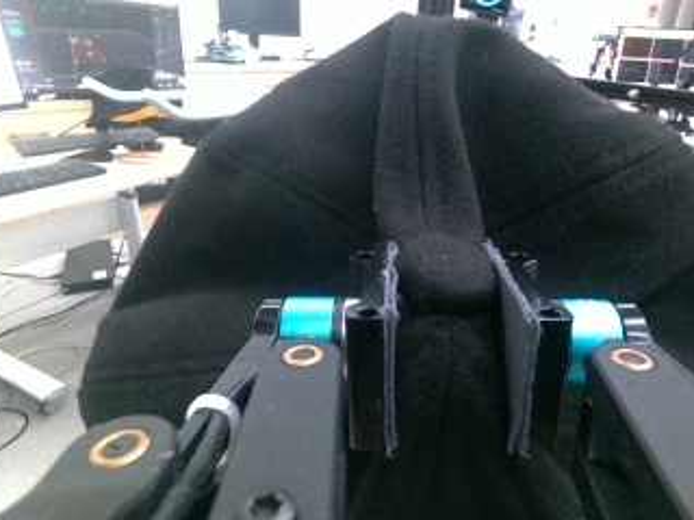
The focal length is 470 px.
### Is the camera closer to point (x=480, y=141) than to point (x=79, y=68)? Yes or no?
Yes.

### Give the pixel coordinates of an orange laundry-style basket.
I don't see an orange laundry-style basket.

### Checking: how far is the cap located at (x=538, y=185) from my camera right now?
I'd say 0.16 m.

